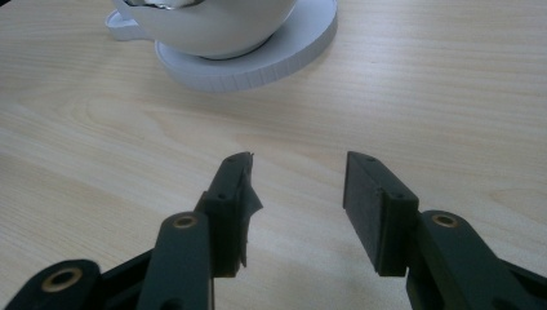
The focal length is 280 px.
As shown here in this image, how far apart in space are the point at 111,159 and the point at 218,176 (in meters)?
0.151

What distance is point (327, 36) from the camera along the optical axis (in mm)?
222

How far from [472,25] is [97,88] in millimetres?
318

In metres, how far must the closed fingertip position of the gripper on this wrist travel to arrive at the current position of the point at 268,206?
0.048

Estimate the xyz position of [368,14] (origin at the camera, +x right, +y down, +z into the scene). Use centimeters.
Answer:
(8.3, -12.1, 24.2)

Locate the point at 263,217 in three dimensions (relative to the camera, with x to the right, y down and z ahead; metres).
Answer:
(-0.005, 0.034, 0.150)

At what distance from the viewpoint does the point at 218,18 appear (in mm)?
169

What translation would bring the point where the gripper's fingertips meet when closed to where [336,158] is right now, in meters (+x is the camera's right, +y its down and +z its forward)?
(0.028, -0.005, 0.051)

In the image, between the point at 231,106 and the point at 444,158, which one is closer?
the point at 444,158

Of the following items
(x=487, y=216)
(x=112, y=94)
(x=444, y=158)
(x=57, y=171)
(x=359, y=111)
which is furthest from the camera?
(x=112, y=94)

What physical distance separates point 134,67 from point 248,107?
139 millimetres

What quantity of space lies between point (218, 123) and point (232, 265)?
137 millimetres

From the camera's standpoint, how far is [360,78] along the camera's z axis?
0.650ft

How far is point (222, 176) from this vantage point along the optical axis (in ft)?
0.282

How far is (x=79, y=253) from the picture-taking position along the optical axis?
0.160 meters

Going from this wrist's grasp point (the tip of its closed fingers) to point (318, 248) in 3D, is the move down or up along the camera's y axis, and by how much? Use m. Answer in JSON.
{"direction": "down", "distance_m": 0.039}

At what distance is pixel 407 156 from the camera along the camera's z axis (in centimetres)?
15.4

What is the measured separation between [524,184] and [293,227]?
0.368 feet

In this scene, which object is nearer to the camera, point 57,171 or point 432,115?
point 432,115

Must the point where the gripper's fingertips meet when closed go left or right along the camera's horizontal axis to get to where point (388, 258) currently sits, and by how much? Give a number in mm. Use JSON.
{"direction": "right", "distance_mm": 22}

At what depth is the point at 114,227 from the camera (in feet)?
0.542

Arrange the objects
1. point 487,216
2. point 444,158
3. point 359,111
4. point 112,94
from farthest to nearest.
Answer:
point 112,94 > point 359,111 > point 444,158 > point 487,216

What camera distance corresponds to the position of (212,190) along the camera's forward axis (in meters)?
0.077

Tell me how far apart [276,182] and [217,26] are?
103mm

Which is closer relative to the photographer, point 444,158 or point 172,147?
point 444,158

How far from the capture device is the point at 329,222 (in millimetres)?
141

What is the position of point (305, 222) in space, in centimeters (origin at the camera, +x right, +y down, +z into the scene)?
(1.6, 3.5, 14.4)
